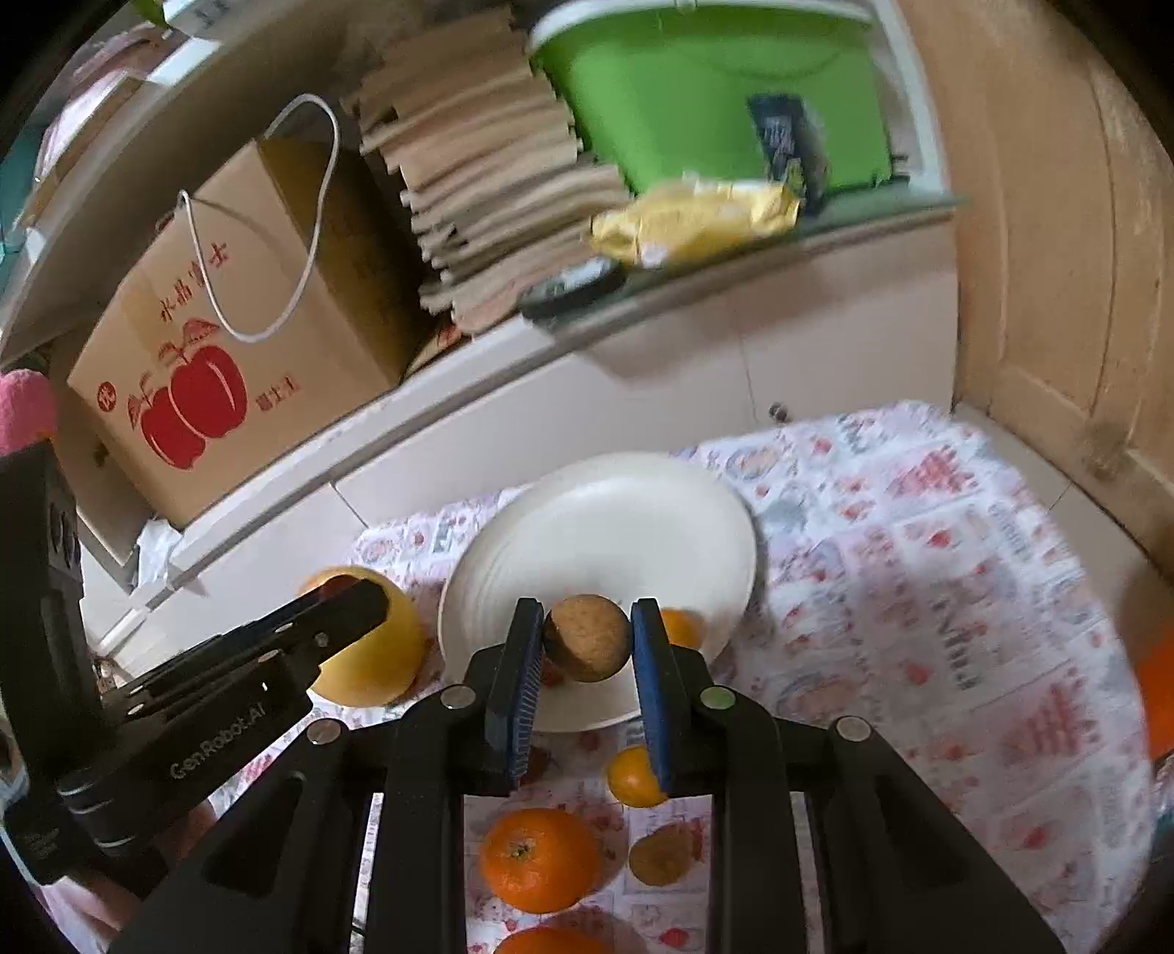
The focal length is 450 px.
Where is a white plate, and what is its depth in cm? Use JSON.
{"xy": [625, 528], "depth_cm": 29.3}
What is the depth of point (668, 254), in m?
0.298
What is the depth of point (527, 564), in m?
0.302
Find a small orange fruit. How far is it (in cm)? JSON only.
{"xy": [540, 856], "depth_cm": 13.3}
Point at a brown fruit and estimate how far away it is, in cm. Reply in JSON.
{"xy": [585, 634], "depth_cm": 11.0}
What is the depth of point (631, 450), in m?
0.457
